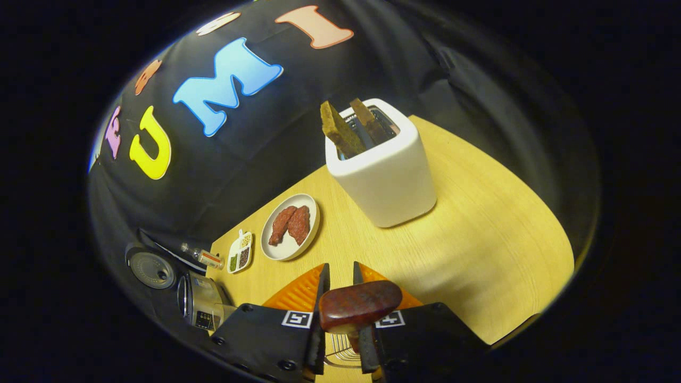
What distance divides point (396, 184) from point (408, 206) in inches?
2.24

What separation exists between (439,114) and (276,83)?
1.935 ft

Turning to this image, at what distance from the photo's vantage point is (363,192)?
0.672 ft

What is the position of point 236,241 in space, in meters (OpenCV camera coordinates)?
(-0.382, 0.187, 0.507)

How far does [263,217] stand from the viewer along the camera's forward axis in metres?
0.53

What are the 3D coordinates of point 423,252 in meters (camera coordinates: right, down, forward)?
(0.122, 0.096, 0.220)

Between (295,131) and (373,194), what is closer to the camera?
(373,194)

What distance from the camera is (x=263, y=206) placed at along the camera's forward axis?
0.63 meters

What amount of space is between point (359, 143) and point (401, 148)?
59 millimetres

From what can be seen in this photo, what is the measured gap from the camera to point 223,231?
656 mm

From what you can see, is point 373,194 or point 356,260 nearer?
point 373,194

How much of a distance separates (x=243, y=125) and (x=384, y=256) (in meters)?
0.55

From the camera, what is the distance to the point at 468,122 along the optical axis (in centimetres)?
46.7

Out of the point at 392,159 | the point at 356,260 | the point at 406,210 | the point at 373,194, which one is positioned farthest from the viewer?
the point at 356,260

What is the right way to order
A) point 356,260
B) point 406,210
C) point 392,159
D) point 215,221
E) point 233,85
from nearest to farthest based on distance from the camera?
point 392,159
point 406,210
point 356,260
point 233,85
point 215,221

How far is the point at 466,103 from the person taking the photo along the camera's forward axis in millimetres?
406

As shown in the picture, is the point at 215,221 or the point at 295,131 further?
the point at 215,221

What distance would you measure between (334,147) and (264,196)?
0.48m

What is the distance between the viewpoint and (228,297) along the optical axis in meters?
0.37

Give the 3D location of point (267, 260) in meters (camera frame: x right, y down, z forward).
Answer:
(-0.198, 0.194, 0.388)

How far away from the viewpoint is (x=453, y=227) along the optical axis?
0.706 ft

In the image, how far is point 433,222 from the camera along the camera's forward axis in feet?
0.79

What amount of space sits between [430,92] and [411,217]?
1.834 feet
